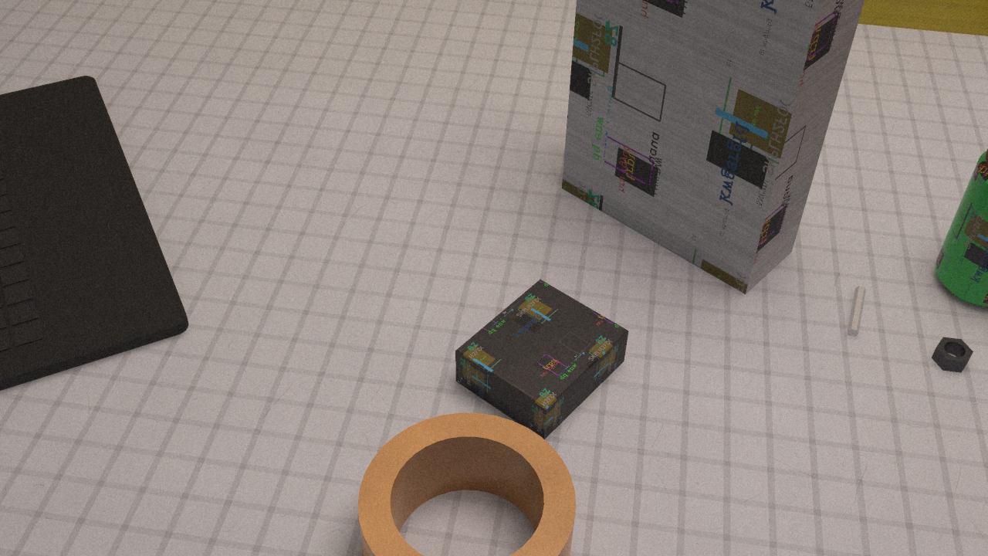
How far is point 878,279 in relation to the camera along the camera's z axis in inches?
27.78

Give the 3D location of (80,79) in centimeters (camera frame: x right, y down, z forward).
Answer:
(-33.1, -15.8, 83.9)

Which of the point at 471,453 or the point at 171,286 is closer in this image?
the point at 471,453

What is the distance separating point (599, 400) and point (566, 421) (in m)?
0.026

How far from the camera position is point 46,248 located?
0.696 meters

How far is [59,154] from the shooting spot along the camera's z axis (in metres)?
0.770

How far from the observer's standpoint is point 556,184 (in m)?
0.772

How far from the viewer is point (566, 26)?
0.934 metres

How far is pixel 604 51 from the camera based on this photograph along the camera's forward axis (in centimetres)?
66.8

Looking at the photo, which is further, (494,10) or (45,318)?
(494,10)

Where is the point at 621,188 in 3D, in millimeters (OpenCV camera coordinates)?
(88, -62, 723)

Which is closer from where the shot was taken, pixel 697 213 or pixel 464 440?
pixel 464 440

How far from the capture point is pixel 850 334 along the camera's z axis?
66.7 centimetres

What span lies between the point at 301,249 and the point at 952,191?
1.562 feet

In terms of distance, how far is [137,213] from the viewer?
0.723 meters

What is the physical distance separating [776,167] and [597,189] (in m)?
0.154

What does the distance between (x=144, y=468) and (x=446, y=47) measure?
469 mm
